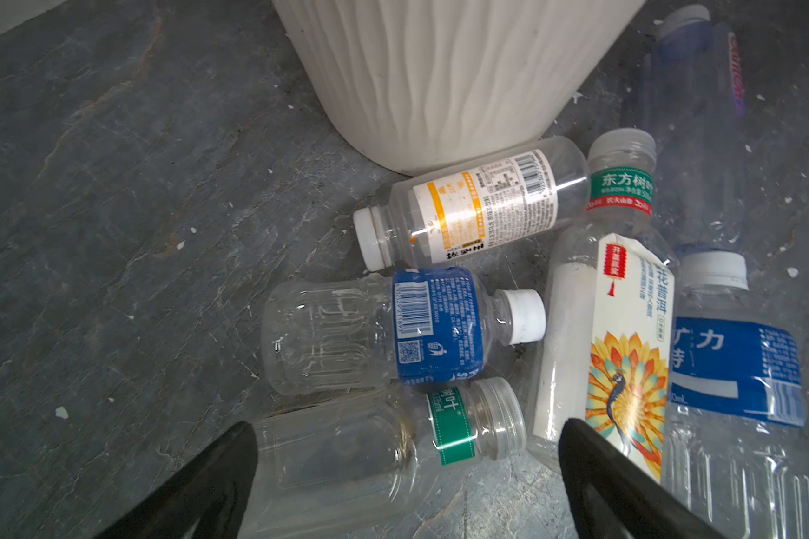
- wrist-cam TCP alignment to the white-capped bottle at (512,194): 6 cm right, then 4 cm up
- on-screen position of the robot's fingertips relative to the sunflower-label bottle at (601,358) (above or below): below
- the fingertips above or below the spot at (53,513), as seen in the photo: above
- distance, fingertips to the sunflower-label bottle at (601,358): 12 cm
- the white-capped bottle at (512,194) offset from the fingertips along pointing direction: 12 cm
